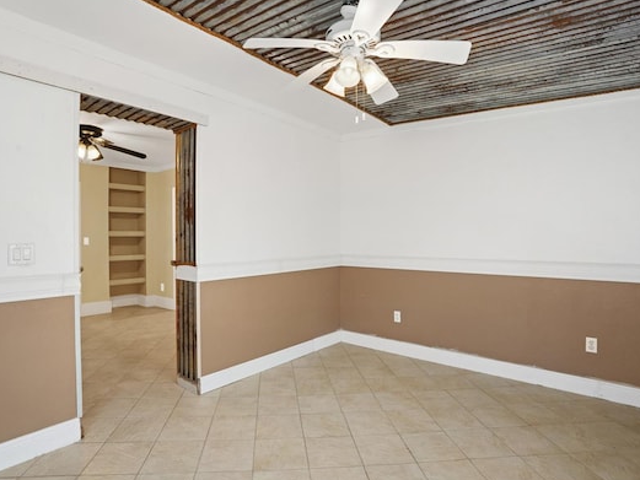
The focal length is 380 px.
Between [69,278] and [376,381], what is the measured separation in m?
2.55

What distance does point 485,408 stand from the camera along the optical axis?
2.98 metres

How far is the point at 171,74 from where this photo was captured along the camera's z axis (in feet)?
9.04

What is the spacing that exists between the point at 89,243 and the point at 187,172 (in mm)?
3668

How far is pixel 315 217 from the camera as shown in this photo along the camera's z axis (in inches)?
169

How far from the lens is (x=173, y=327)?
5.14m

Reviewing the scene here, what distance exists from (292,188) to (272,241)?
0.63 meters

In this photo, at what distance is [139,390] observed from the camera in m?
3.11

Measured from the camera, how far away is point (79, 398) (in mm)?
2330

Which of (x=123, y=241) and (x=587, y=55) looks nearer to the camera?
(x=587, y=55)

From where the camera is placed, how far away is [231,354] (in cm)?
331

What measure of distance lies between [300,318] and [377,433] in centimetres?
168

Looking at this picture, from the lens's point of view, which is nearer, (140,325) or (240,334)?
(240,334)

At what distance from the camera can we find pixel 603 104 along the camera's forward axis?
3.21 meters

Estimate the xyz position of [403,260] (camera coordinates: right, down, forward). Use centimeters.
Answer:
(89, 22, 419)

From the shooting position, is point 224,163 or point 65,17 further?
point 224,163

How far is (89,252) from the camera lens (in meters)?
5.76

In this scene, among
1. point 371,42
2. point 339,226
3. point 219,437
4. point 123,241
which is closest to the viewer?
point 371,42

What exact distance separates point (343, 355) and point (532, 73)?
304 centimetres

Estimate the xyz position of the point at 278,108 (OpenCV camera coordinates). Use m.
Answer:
(-0.41, -1.26, 3.66)

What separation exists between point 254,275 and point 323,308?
3.81ft

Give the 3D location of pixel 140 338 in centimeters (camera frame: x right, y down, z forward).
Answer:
(-221, 121, 464)

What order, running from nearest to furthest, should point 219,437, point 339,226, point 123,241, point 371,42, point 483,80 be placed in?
point 371,42 < point 219,437 < point 483,80 < point 339,226 < point 123,241
